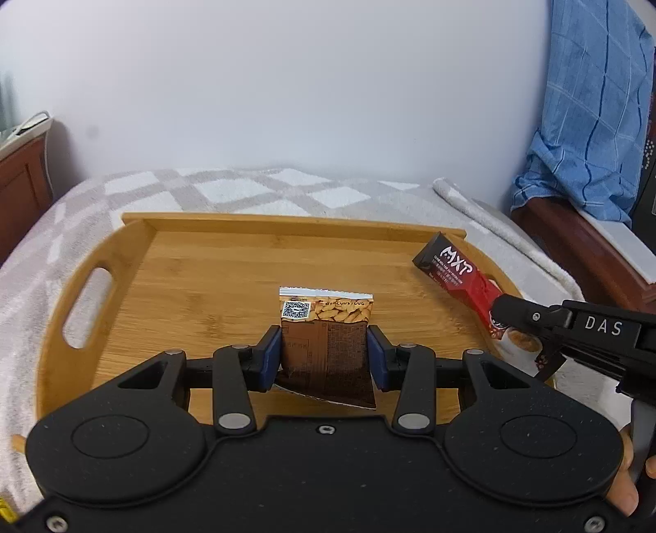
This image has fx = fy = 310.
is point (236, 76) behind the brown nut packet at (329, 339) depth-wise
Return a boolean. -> True
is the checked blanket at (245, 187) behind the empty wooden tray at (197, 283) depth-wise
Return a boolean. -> True
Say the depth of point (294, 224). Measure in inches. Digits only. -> 11.7
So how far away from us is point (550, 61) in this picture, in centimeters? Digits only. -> 37.1
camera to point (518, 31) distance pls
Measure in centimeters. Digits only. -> 37.0
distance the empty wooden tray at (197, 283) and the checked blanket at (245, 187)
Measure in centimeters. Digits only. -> 22.3
